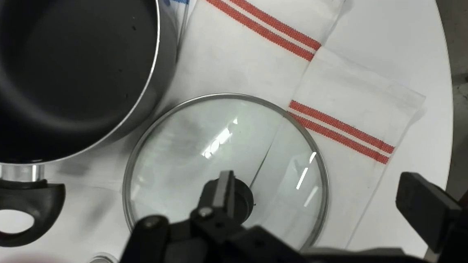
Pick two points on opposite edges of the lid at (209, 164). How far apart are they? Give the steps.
True span ~ 24.2 cm
Edges: (131, 155), (327, 179)
Span in pixels = sqrt((327 - 131)**2 + (179 - 155)**2) = 197 px
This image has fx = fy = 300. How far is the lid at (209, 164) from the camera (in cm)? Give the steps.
Depth = focal length * true span / span in pixels = 300 * 24.2 / 197 = 36.9 cm
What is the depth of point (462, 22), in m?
1.149
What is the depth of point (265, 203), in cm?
37.8
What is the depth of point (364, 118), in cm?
36.2
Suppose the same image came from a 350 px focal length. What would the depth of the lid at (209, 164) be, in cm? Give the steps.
Depth = focal length * true span / span in pixels = 350 * 24.2 / 197 = 43.0 cm
